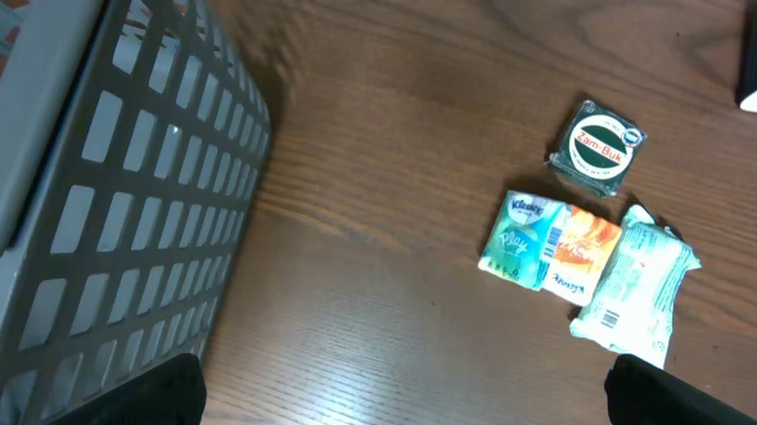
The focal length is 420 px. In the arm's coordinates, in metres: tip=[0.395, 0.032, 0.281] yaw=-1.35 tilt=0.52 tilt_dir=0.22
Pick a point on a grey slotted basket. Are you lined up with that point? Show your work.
Grey slotted basket: at (151, 171)
Going straight down, the gripper lands at: (400, 289)
Gap right in the picture: about -0.119 m
Gap up in the picture: about 0.069 m
Picture right, in the arm's axes = (cos(yaw), sin(yaw)) = (cos(-1.35), sin(-1.35)) = (0.219, -0.976)
Picture up, in the arm's axes = (-sin(yaw), cos(yaw)) = (0.976, 0.219)
Move = gap right * picture right + gap up * picture up = -0.119 * (0.219, -0.976) + 0.069 * (0.976, 0.219) = (0.041, 0.131) m
Goal = tip + move = (0.395, 0.032) + (0.041, 0.131) = (0.436, 0.163) m
Distance to move = sqrt(0.041^2 + 0.131^2) = 0.137 m
Lined up (within 0.02 m)? 0.137 >= 0.02, so no
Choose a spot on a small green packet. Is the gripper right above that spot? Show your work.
Small green packet: at (602, 140)
Going straight down, the gripper lands at: (400, 289)
Gap right in the picture: about 0.174 m
Gap up in the picture: about 0.130 m
Picture right, in the arm's axes = (cos(yaw), sin(yaw)) = (cos(-1.35), sin(-1.35)) = (0.219, -0.976)
Picture up, in the arm's axes = (-sin(yaw), cos(yaw)) = (0.976, 0.219)
Move = gap right * picture right + gap up * picture up = 0.174 * (0.219, -0.976) + 0.130 * (0.976, 0.219) = (0.165, -0.141) m
Goal = tip + move = (0.395, 0.032) + (0.165, -0.141) = (0.560, -0.109) m
Distance to move = sqrt(0.165^2 + (-0.141)^2) = 0.217 m
Lined up (within 0.02 m)? 0.217 >= 0.02, so no
